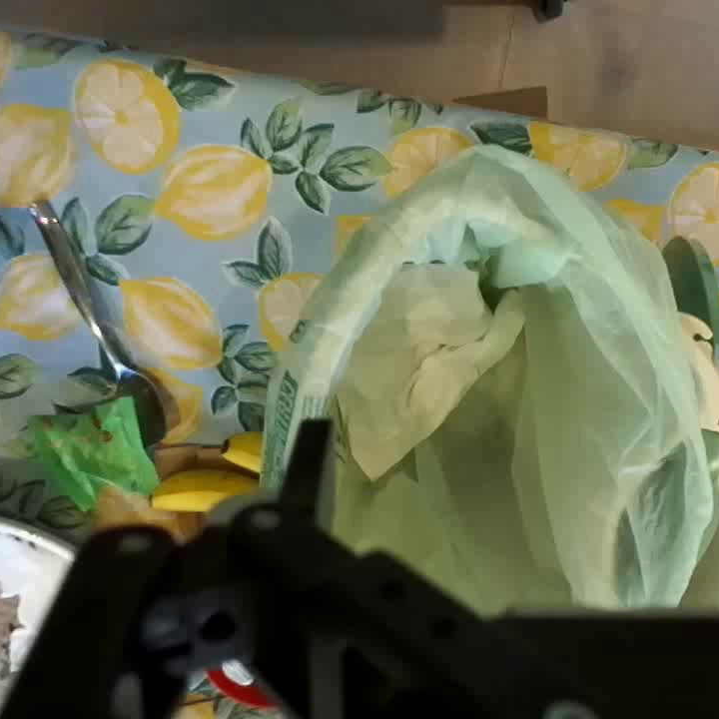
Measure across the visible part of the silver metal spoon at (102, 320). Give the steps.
True span ~ 20.2 cm
Edge pixels: (38, 201), (164, 434)
Span in pixels = sqrt((164 - 38)**2 + (434 - 201)**2) = 265 px
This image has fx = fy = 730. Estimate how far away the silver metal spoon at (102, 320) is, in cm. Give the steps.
Depth = focal length * true span / span in pixels = 730 * 20.2 / 265 = 55.6 cm
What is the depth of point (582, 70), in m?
1.299
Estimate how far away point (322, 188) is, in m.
0.555
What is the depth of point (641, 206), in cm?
56.9
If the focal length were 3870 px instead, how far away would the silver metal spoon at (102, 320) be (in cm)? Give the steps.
Depth = focal length * true span / span in pixels = 3870 * 20.2 / 265 = 295.0 cm
